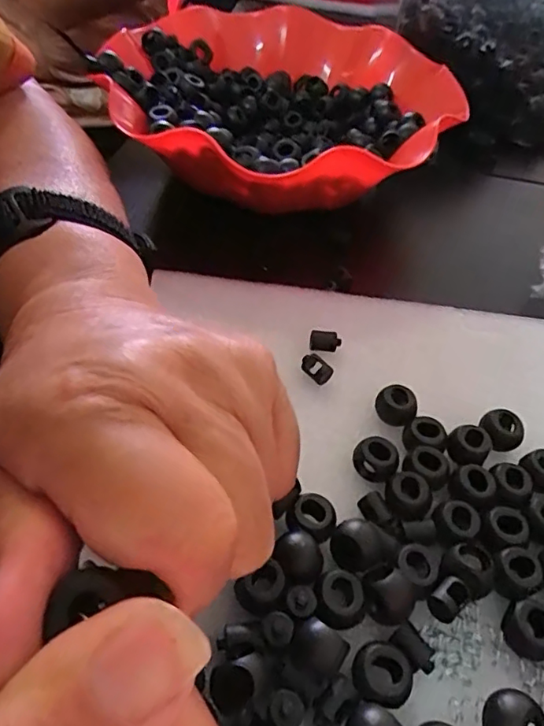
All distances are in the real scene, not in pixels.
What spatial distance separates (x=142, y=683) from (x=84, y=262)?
0.463ft

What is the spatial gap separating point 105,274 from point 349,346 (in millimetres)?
124

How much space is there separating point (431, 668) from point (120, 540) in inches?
4.91

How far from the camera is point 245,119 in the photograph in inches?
14.84

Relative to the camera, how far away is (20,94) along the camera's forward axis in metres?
0.269

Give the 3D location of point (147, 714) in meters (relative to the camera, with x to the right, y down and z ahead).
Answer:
(-0.020, 0.057, 0.090)

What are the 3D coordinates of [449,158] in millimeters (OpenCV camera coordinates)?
(134, -154, 406)

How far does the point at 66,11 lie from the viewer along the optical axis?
48.1cm

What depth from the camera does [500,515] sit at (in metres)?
0.204

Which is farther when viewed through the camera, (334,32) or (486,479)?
(334,32)

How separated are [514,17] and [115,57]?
0.377m

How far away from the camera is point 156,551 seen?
4.02 inches

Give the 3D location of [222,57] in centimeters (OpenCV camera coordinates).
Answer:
(-3.7, -22.9, 39.9)

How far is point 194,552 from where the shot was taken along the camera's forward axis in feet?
0.341

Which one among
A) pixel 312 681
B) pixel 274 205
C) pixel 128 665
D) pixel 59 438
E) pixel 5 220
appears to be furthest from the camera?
pixel 274 205

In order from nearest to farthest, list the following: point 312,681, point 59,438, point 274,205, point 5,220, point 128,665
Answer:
point 128,665 → point 59,438 → point 312,681 → point 5,220 → point 274,205

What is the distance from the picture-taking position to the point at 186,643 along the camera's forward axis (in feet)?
0.299

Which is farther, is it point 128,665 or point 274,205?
point 274,205

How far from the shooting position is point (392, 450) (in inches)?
8.49

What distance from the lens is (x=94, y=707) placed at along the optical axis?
0.088 metres

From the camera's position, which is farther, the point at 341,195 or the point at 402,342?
the point at 341,195

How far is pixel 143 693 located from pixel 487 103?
1.489 ft

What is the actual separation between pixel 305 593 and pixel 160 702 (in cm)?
9.4
